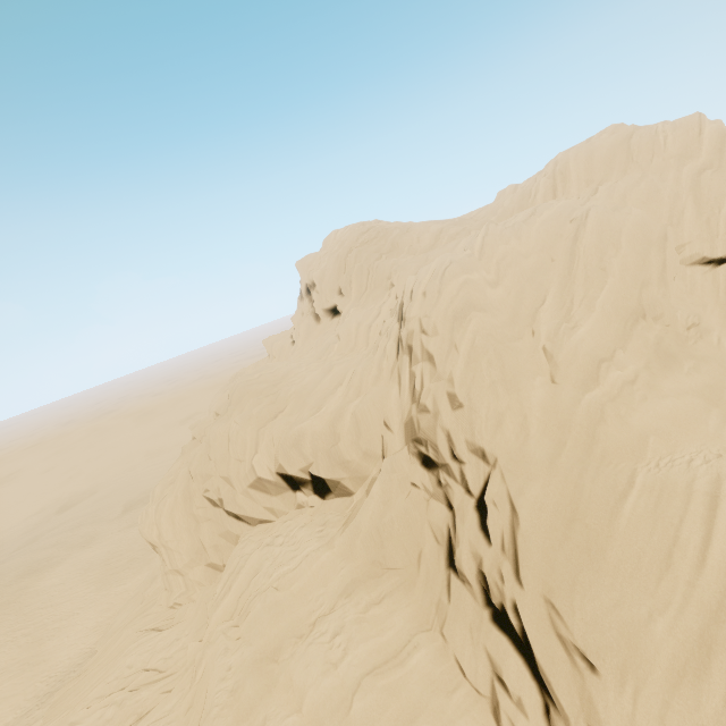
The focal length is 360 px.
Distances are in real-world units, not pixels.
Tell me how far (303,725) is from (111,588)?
3903 cm

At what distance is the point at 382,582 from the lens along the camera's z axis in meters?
13.5

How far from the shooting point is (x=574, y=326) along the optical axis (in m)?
13.6

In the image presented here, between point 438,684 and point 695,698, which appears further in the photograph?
point 438,684

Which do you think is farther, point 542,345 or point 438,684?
point 542,345

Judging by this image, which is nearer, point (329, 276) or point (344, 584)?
point (344, 584)

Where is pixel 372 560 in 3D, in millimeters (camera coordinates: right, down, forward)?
(369, 7583, 13906)

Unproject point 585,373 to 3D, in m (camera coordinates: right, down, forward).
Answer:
(7.54, 0.36, 12.28)

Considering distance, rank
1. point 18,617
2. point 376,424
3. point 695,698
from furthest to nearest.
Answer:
point 18,617 → point 376,424 → point 695,698

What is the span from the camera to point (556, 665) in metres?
8.63

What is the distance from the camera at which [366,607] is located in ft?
41.4

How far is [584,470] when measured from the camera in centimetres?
1034

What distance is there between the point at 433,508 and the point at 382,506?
6.56ft

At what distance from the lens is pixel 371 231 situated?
26766mm

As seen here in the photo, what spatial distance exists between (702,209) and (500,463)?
51.6ft

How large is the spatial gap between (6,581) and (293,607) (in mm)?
51046

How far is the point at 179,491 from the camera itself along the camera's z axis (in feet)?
63.0

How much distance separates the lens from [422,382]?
13609 mm

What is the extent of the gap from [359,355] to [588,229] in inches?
452

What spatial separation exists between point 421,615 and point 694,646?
7.68 meters

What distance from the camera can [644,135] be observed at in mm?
19016

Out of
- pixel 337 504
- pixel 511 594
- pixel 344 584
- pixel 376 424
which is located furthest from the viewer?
pixel 337 504

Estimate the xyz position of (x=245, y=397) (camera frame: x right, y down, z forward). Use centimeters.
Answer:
(-592, 175, 1831)
